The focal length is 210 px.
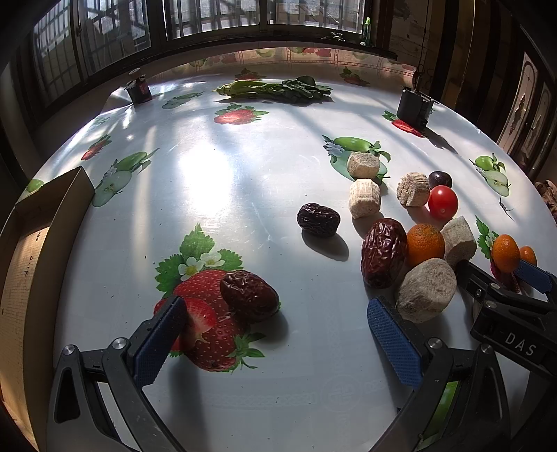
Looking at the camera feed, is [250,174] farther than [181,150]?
No

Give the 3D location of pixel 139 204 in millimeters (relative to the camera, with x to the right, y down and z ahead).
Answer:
(-120, -26, 156)

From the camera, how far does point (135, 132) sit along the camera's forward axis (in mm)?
254

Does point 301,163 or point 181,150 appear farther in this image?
point 181,150

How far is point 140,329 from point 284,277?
0.081 metres

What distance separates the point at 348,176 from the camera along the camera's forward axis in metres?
0.174

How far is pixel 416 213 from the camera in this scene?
151 millimetres

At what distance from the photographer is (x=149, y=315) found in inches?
4.06

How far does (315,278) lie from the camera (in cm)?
12.0

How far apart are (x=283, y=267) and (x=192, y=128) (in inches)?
8.78

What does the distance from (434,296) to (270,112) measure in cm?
27.9

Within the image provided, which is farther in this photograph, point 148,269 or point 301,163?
point 301,163

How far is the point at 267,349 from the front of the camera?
9.6 cm

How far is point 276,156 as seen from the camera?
0.189 m

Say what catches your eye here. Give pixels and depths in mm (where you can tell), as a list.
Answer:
- small dark box [139, 91]: 364 mm
- wrinkled red date [248, 295]: 96 mm
- cardboard box [39, 243]

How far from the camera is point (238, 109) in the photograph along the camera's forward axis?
0.886 ft

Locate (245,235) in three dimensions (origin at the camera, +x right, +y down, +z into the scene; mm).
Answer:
(-20, 1, 137)

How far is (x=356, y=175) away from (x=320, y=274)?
98mm
